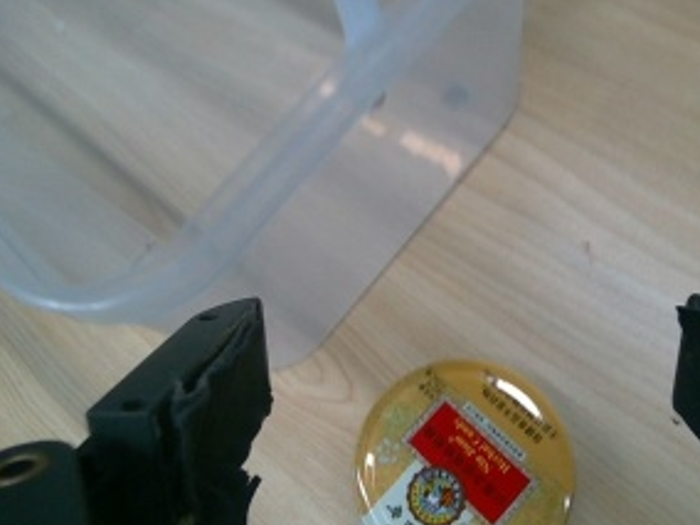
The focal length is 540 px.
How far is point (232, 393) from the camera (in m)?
0.07
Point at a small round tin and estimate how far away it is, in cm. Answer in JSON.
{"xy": [462, 452], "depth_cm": 16.7}
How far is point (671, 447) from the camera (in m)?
0.18
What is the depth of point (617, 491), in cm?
18.0
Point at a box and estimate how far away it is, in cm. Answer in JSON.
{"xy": [188, 151], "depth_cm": 25.0}
